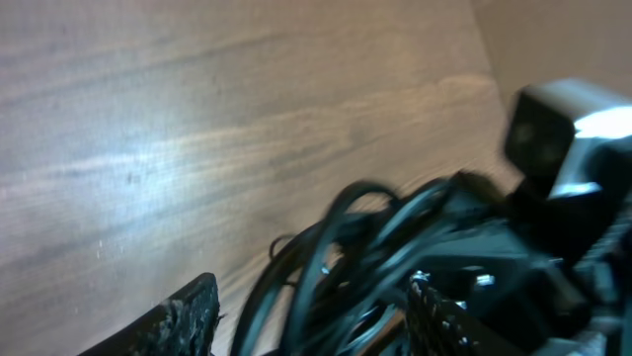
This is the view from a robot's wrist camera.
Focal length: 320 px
Of the surface at <93, 170> and the surface at <321, 117>, the one sitting further away is the surface at <321, 117>.
The extra depth of the surface at <308, 64> over the surface at <453, 282> is 34.0 centimeters.
The distance of the surface at <525, 118> from the surface at <230, 85> is about 35.1 centimeters.
Seen from the camera, the surface at <230, 85> lies at a depth of 41.5 centimeters.
